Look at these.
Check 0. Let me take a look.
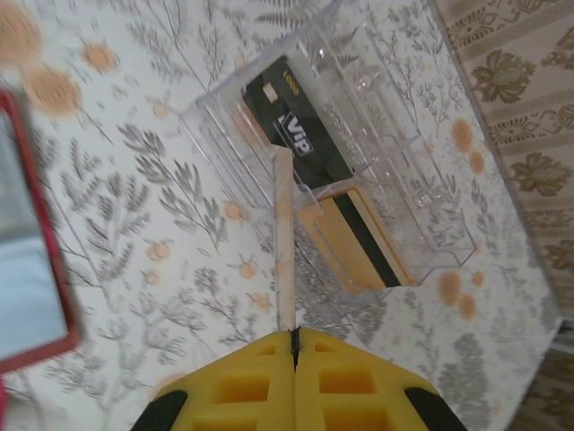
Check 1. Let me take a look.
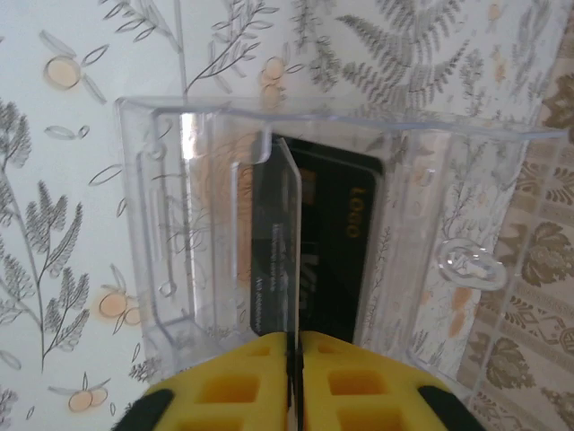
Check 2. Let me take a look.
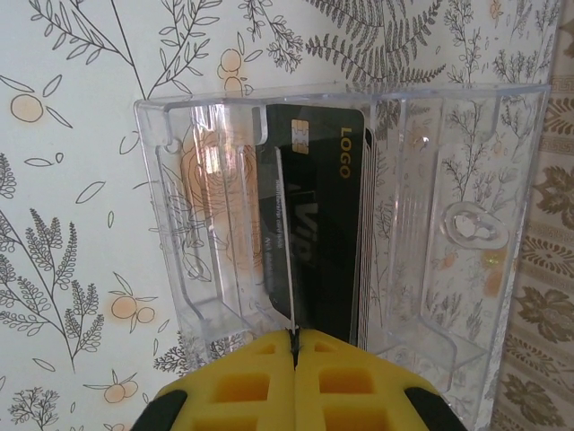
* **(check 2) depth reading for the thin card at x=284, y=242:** 13.7 centimeters
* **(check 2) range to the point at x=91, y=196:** 13.8 centimeters
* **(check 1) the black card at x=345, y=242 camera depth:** 10.3 centimeters
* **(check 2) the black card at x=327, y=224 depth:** 11.7 centimeters
